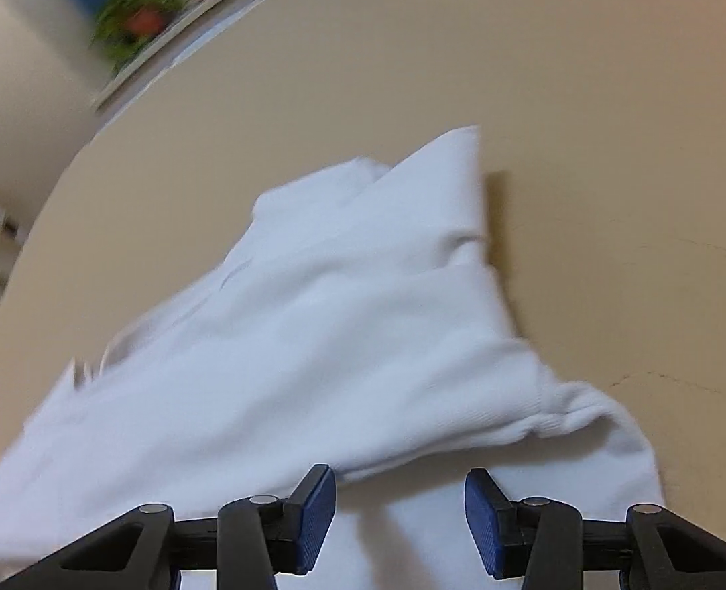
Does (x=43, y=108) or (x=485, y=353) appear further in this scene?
(x=43, y=108)

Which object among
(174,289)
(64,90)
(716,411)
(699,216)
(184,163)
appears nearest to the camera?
(716,411)

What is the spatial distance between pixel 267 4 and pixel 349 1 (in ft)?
1.63

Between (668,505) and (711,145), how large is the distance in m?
0.18

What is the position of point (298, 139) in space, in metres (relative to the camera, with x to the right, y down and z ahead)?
(-0.058, -0.139, 0.434)

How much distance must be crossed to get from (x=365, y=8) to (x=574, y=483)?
665 millimetres

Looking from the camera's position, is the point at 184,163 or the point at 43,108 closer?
the point at 184,163

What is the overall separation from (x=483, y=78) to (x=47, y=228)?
0.98 meters

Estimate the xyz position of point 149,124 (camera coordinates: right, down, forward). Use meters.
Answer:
(-0.409, -0.337, 0.869)

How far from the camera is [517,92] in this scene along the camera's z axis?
12.34 inches

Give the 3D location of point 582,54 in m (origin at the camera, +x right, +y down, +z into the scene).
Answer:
(0.151, -0.179, 0.308)

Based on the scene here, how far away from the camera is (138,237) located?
51.8cm

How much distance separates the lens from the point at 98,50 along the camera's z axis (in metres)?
1.88

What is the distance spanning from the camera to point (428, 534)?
0.15m

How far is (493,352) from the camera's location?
6.08 inches

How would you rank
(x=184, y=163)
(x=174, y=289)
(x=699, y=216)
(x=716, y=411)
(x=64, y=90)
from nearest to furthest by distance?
(x=716, y=411)
(x=699, y=216)
(x=174, y=289)
(x=184, y=163)
(x=64, y=90)

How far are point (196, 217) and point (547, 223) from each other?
0.33m

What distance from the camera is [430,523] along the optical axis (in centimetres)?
14.8

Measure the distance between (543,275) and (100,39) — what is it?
2.40m

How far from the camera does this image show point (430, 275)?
18.5cm

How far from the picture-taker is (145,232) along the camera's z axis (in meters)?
0.51

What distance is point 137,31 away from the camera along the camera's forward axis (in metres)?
1.87

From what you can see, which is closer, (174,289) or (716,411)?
(716,411)
